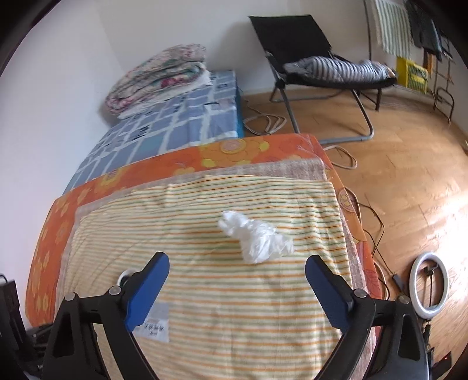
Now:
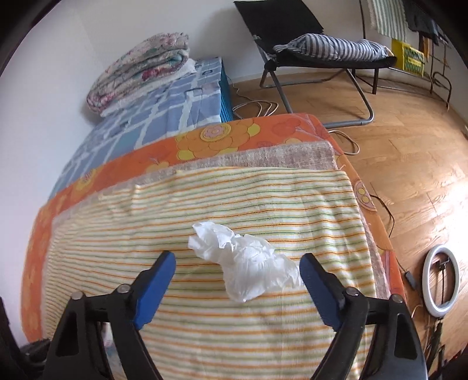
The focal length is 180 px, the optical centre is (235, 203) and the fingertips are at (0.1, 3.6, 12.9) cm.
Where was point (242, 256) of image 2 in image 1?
[255, 232]
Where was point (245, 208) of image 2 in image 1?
[256, 205]
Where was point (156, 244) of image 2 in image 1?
[187, 228]
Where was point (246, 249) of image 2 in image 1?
[258, 228]
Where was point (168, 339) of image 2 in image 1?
[195, 298]
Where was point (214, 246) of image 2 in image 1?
[236, 225]
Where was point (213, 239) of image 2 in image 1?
[236, 221]
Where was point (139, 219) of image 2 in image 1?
[172, 210]
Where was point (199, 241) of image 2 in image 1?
[226, 223]
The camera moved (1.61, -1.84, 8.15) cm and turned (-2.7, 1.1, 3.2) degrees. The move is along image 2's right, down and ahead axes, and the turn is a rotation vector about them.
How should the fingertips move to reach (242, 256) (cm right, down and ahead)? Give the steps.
Same point in image 1: (255, 232)
Lens distortion: small
Without the rotation = (255, 232) rotated by (2.7, -1.1, -3.2) degrees = (253, 222)
Shift in y = 222 - 256 = -34 px
Pixels from centre = 222 - 203 = 19 px
Depth = (focal length × move down - pixels from centre × move ahead) / shift = (180 × (-1.84) - 19 × 8.15) / (-34) = (-331.2 - 154.85) / (-34) = -486.05 / (-34) = 14.3 cm
Right of the camera ≈ 0.5 cm
Down from the camera ≈ 4.4 cm
From the fingertips = (right, down, depth) - fingertips = (0.5, 4.4, 14.3) - (0.1, 3.6, 12.9) = (0.4, 0.8, 1.4) cm
Between the fingers? maybe
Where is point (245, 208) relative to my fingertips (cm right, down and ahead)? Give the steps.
Same point in image 1: (256, 205)
Lens distortion: small
Without the rotation = (256, 205) rotated by (2.7, -1.1, -3.2) degrees = (252, 195)
Shift in y = 195 - 208 = -13 px
Pixels from centre = 195 - 203 = -8 px
Depth = (focal length × move down - pixels from centre × move ahead) / shift = (180 × (-1.84) - (-8) × 8.15) / (-13) = (-331.2 - (-65.2)) / (-13) = -266 / (-13) = 20.5 cm
Right of the camera = (x - centre x) × depth / focal length = (245 - 235) × 20.5 / 180 = 1.1 cm
Down from the camera = (y - centre y) × depth / focal length = (208 - 203) × 20.5 / 180 = 0.6 cm
From the fingertips = (right, down, depth) - fingertips = (1.1, 0.6, 20.5) - (0.1, 3.6, 12.9) = (1.0, -3.0, 7.6) cm
Between the fingers? no
